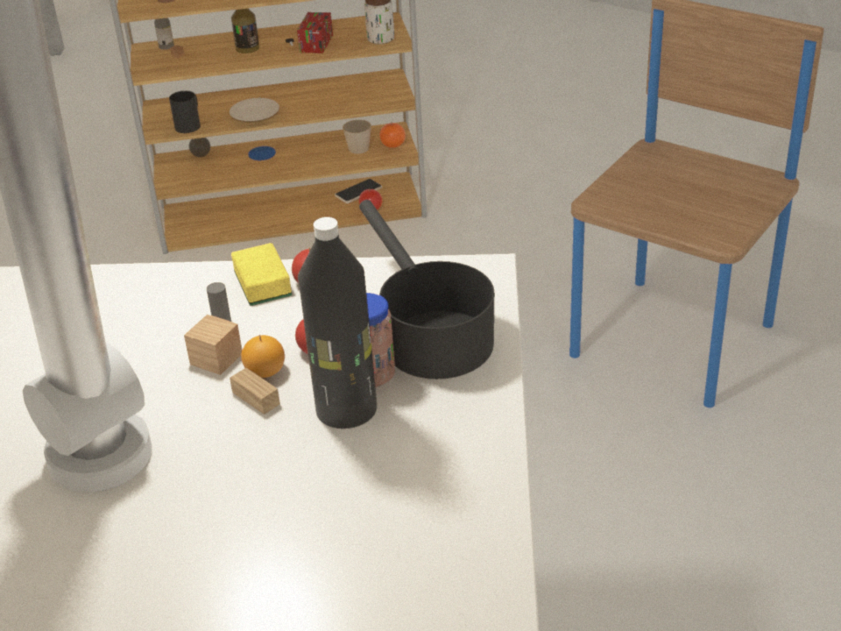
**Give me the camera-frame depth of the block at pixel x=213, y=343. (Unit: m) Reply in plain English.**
1.78 m or so.

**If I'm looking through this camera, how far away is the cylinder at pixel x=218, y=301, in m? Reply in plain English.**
The depth is 1.88 m.

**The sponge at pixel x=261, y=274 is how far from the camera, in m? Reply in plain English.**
Its depth is about 1.95 m.

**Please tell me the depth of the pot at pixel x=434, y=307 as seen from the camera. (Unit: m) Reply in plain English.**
About 1.90 m from the camera.

